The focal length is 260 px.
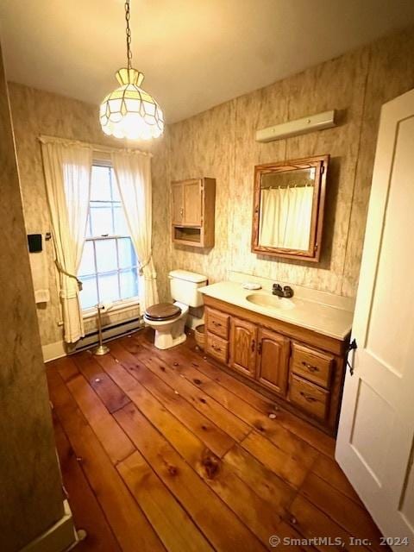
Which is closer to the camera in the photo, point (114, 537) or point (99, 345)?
point (114, 537)

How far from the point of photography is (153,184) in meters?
3.23

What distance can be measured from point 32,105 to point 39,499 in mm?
2869

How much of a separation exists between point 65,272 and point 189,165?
185cm

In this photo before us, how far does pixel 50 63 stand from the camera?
1905mm

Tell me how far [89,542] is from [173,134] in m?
3.65

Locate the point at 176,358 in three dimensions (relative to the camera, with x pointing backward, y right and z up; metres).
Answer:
(-2.79, -0.33, -0.90)

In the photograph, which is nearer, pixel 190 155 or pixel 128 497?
pixel 128 497

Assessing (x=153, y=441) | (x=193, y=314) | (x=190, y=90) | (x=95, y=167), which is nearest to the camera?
(x=153, y=441)

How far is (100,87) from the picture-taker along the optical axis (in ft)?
7.45

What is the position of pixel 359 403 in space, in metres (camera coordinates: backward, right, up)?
(-1.43, 0.85, -0.71)

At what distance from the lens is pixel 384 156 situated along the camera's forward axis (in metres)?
1.22

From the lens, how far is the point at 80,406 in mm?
2084

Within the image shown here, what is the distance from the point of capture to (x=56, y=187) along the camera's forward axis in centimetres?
242

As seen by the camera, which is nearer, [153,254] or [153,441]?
[153,441]

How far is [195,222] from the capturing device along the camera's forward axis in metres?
2.93

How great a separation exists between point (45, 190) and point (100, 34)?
1380 millimetres

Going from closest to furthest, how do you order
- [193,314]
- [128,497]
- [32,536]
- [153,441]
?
1. [32,536]
2. [128,497]
3. [153,441]
4. [193,314]

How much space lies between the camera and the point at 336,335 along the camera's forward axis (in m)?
1.64

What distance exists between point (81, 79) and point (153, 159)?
3.67ft

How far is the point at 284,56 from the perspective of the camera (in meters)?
1.83

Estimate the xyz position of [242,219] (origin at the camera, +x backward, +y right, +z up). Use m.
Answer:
(-2.63, 0.37, 0.58)

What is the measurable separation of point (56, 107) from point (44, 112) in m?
0.13
